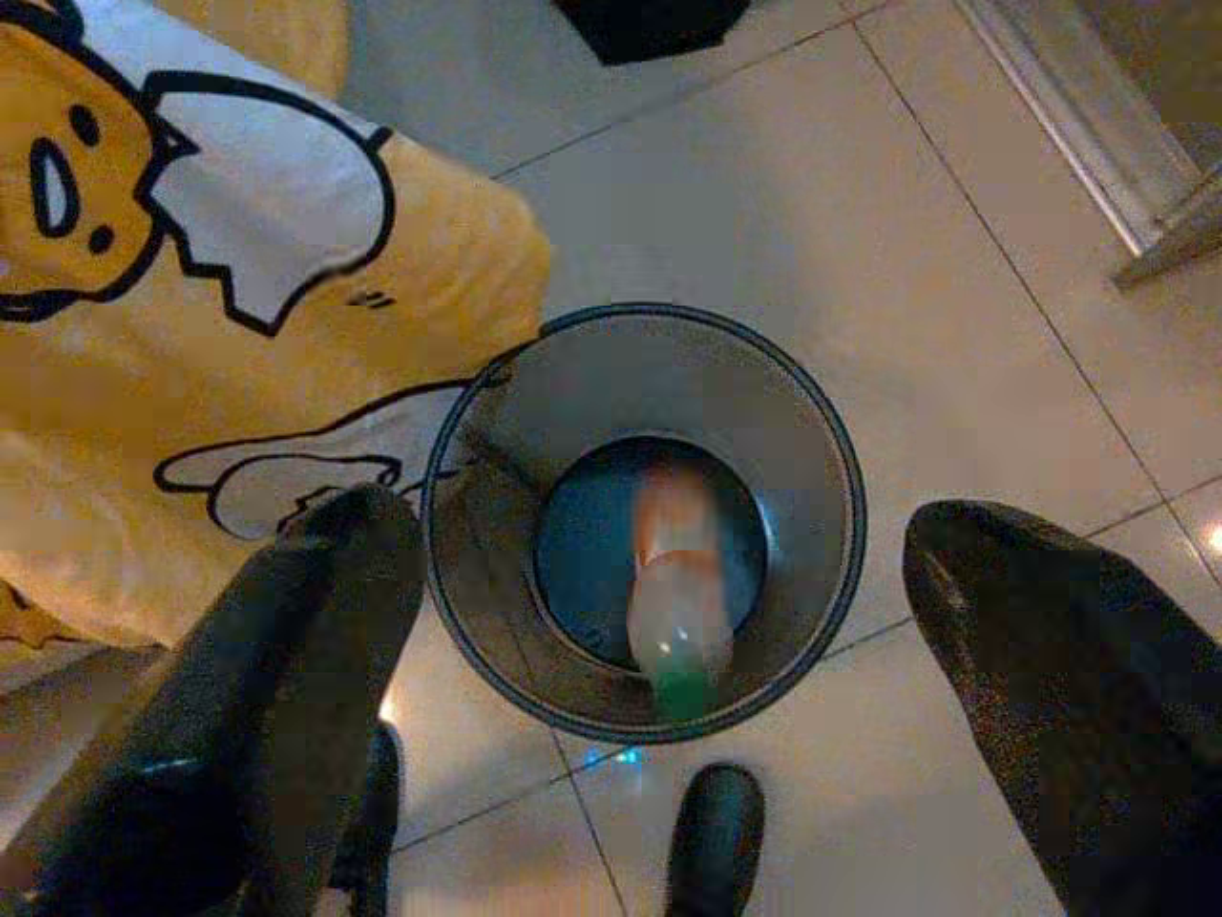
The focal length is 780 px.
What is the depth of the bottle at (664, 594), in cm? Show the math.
Actual size ≈ 6.2 cm
Edge pixels: (632, 594), (722, 594)
Size in pixels = 722 - 632 = 90 px
Depth = focal length * actual size / size in pixels = 780 * 6.2 / 90 = 53.7 cm
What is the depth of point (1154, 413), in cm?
67.4
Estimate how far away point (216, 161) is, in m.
0.271
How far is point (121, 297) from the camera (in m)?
0.287
